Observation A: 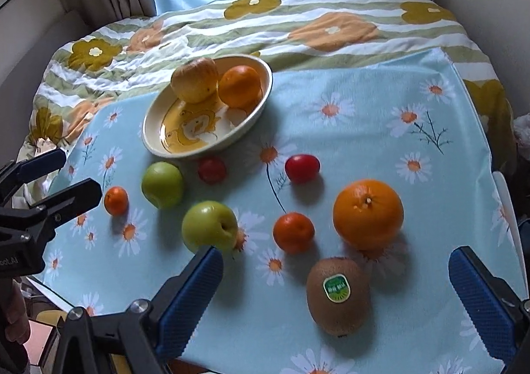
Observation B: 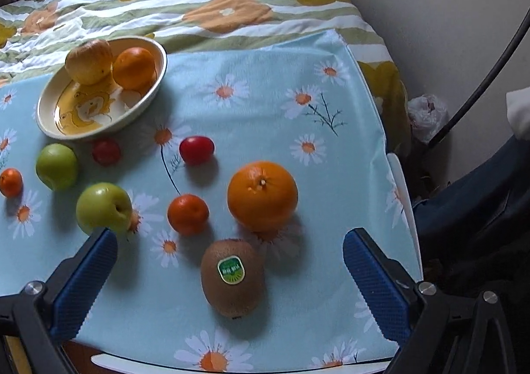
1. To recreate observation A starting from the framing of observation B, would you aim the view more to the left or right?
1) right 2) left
2) left
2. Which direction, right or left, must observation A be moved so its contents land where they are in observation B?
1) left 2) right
1) left
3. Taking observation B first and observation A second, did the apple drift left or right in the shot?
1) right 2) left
1) right
